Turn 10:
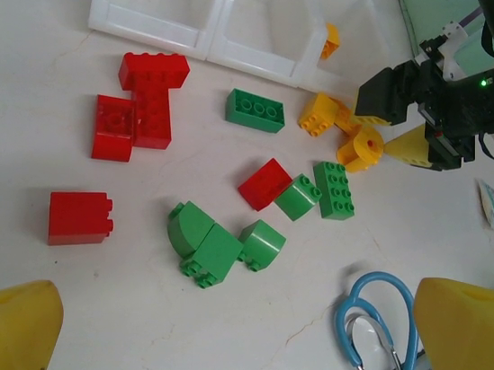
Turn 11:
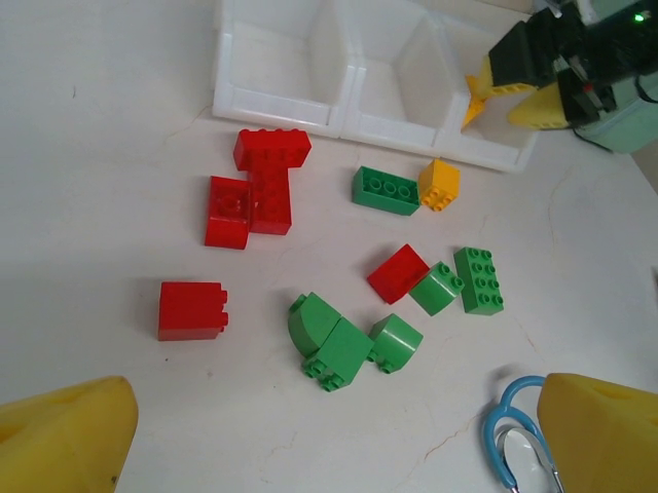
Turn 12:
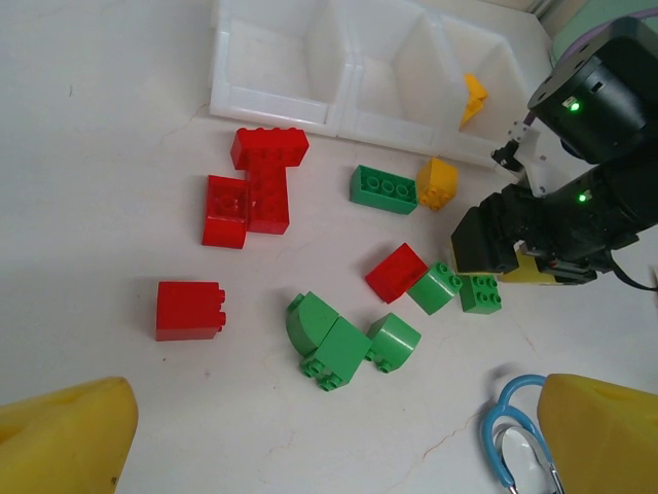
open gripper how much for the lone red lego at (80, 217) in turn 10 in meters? 0.040 meters.
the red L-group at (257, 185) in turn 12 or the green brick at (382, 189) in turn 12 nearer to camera The red L-group.
